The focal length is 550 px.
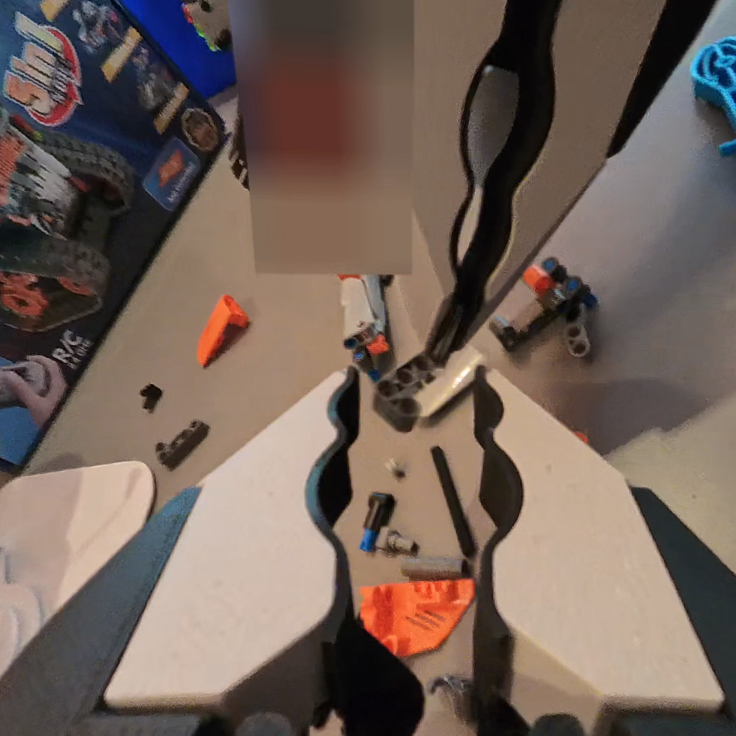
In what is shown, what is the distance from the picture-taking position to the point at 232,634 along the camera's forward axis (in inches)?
2.65

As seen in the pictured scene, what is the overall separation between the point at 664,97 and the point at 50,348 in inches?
15.62

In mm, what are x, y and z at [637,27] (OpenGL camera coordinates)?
(60, 73, -126)

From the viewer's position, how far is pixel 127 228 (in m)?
0.44

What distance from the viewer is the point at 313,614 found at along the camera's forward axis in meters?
0.07

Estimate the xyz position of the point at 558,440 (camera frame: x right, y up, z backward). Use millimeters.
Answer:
(36, -15, -101)

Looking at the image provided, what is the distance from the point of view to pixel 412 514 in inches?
8.22

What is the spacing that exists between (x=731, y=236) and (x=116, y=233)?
0.40 m

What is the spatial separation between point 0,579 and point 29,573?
2.1 cm

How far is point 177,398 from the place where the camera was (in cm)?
33.9

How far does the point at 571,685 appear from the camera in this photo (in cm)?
5.8

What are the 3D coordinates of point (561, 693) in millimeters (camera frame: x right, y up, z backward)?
(23, -38, -58)

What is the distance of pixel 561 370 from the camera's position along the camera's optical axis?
208 millimetres

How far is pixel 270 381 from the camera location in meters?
0.30

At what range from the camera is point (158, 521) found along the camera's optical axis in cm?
8.7
